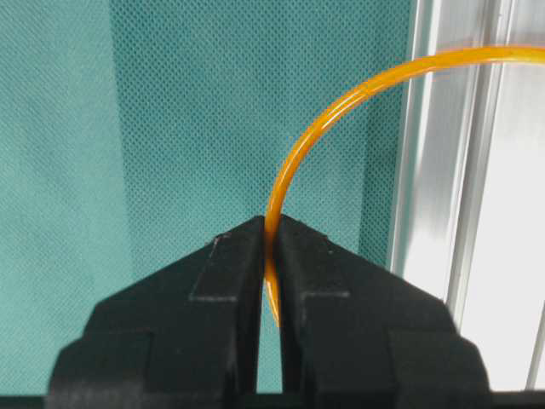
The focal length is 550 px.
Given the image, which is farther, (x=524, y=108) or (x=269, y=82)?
(x=269, y=82)

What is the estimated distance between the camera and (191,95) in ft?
0.581

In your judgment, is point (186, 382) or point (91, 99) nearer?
point (186, 382)

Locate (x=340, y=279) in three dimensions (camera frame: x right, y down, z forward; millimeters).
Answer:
(13, 12, 98)

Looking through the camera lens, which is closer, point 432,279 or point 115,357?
point 115,357

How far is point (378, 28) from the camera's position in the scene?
166mm

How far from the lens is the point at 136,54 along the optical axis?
0.173 meters

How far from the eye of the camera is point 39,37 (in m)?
0.173

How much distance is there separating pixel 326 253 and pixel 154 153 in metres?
0.091

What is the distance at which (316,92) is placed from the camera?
6.86 inches

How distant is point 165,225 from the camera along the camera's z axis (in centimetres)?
19.4

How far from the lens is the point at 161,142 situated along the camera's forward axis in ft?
0.602

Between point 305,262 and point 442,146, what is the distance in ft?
0.216

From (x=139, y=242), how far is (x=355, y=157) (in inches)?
3.22

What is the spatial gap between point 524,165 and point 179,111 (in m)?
0.105

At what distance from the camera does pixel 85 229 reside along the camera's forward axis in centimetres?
19.7

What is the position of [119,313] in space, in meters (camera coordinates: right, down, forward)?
(-0.022, 0.015, 0.083)
